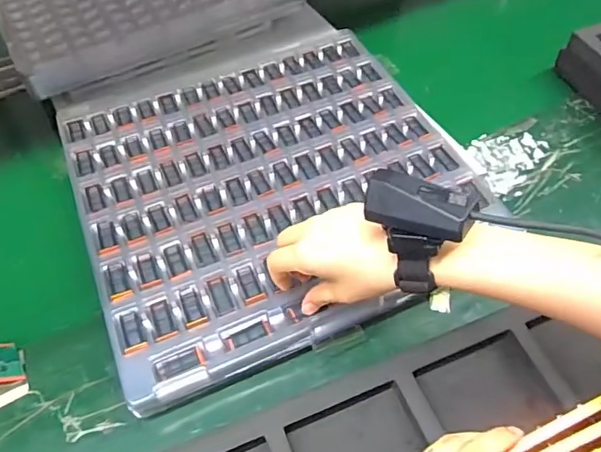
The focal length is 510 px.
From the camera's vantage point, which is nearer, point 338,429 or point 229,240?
point 338,429

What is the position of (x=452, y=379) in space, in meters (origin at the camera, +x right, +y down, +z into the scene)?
(0.136, 0.137, 0.445)

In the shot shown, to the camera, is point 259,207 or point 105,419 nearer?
point 105,419

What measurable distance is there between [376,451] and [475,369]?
116 mm

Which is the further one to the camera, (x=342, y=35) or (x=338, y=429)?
(x=342, y=35)

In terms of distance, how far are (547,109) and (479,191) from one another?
0.229 metres

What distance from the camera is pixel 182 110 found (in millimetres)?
631

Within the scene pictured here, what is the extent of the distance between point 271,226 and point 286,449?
21.4 centimetres

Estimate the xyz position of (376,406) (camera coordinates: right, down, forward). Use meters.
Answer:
(0.066, 0.156, 0.435)

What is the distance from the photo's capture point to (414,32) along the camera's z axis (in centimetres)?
242.9

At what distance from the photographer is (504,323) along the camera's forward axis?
452mm

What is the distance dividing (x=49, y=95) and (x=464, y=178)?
518mm

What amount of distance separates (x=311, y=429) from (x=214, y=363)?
99 millimetres

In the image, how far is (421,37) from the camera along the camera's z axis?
244.9 cm

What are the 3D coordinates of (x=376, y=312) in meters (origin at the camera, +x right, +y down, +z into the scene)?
(0.071, 0.080, 0.468)

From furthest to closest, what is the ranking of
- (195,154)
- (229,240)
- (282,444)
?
(195,154) > (229,240) > (282,444)

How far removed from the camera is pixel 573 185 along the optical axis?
583mm

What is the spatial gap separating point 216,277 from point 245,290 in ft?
0.099

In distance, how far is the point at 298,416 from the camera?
0.414 metres

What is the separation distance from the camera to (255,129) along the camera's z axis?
23.77 inches

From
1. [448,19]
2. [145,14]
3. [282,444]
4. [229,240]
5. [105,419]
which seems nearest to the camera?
[282,444]

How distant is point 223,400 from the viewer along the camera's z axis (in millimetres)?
462

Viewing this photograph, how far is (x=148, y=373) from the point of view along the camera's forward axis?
42.8cm
